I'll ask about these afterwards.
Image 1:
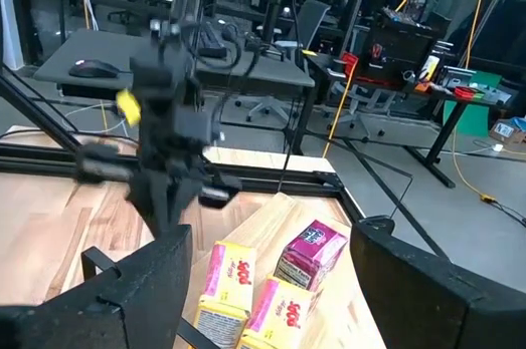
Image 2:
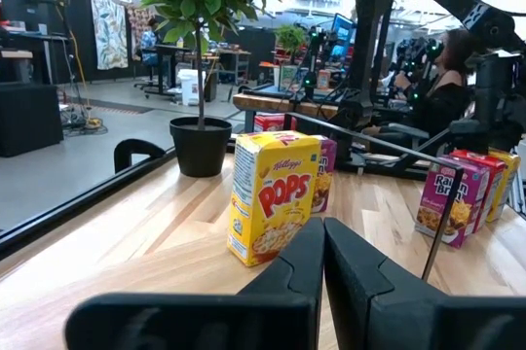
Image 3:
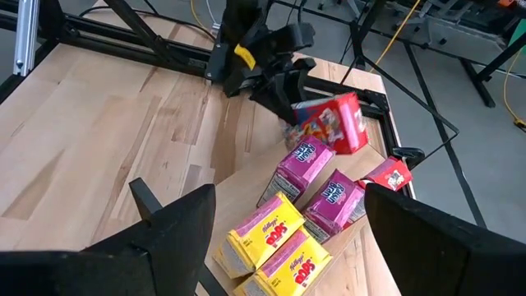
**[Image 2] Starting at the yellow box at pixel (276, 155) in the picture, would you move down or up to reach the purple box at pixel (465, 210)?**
down

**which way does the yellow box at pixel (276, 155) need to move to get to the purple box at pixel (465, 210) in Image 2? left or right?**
right

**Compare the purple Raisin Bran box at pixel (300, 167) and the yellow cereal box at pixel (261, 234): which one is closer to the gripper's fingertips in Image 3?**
the yellow cereal box

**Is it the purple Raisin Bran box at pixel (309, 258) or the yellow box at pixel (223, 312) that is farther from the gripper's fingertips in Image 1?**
the purple Raisin Bran box

